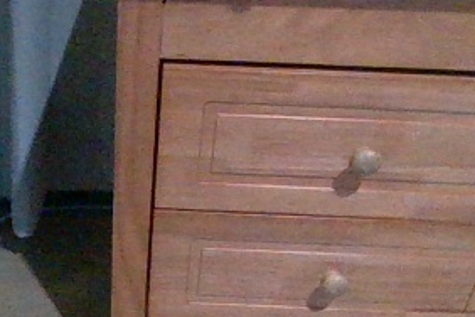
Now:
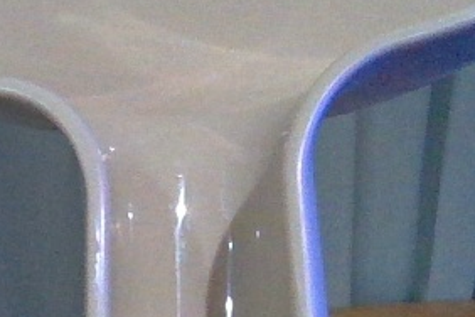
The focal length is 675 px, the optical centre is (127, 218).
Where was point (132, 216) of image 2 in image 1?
out of view
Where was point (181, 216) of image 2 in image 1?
out of view
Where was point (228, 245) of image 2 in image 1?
out of view
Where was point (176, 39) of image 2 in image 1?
out of view
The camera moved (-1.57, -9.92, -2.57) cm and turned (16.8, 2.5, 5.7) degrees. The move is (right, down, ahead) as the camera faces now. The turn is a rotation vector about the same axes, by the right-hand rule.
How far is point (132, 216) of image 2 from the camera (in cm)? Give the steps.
Same point in image 1: out of view, so can't triangulate
Estimated depth ≈ 9.7 cm
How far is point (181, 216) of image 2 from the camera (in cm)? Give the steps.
Same point in image 1: out of view, so can't triangulate
Estimated depth ≈ 9.9 cm
